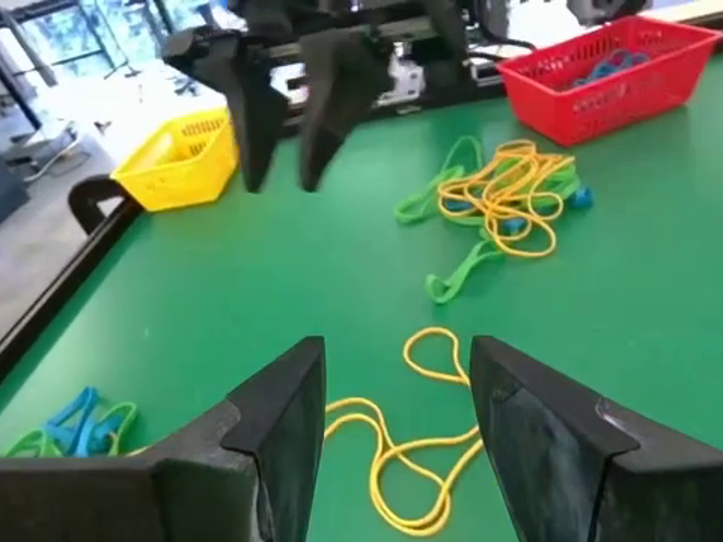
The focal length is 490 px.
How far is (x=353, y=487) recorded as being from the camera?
0.244 m

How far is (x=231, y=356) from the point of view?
1.120 ft

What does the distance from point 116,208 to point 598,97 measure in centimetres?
50.6

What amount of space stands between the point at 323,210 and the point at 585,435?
0.414 m

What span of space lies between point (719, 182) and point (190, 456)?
16.24 inches

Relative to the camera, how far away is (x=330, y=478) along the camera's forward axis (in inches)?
9.89

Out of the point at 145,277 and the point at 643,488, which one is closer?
the point at 643,488

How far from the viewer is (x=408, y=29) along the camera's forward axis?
244 mm

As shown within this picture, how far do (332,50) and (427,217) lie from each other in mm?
195

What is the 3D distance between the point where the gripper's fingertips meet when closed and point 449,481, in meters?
0.150

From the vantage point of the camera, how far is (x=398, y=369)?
29.5cm

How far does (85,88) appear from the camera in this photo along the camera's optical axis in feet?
13.413

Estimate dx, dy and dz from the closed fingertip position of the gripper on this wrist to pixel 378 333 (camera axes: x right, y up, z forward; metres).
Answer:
(0.003, -0.021, 0.213)

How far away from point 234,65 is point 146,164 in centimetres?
34.8

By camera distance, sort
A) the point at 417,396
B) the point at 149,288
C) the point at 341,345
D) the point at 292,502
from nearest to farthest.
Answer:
the point at 292,502 < the point at 417,396 < the point at 341,345 < the point at 149,288

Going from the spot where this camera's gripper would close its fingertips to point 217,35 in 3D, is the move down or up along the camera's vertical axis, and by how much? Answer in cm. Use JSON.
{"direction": "up", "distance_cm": 15.9}

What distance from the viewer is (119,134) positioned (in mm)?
3680

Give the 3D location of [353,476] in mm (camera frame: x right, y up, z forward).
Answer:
(-4, -106, 249)

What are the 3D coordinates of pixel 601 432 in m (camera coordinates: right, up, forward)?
(0.031, -0.021, 0.064)

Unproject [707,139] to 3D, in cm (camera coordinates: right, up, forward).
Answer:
(27.7, 10.6, 39.4)

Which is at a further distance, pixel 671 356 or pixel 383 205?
pixel 383 205

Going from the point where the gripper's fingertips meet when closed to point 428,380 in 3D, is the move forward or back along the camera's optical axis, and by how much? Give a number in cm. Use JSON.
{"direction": "forward", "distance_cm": 17.4}

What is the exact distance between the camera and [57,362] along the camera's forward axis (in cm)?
38.9

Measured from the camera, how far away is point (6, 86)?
12.089ft

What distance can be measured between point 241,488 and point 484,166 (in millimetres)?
428

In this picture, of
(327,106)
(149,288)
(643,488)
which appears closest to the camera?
(643,488)

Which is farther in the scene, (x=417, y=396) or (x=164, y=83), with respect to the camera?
(x=164, y=83)
